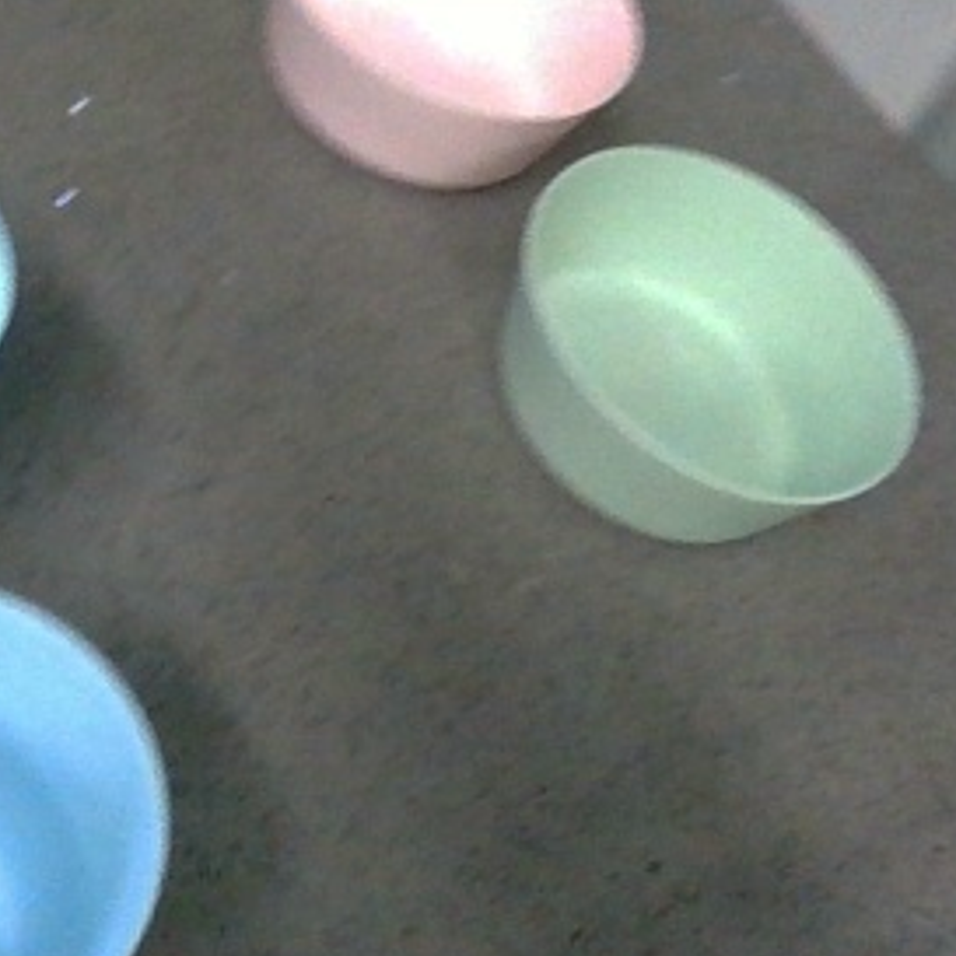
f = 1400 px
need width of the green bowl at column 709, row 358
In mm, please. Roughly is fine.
119 millimetres
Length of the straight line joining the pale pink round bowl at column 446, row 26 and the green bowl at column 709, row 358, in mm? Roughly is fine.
144 millimetres
